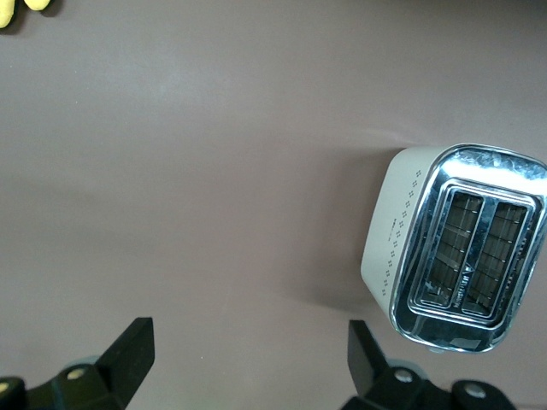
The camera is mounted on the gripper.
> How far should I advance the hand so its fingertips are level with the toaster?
Around 0.235 m to go.
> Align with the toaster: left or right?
Right!
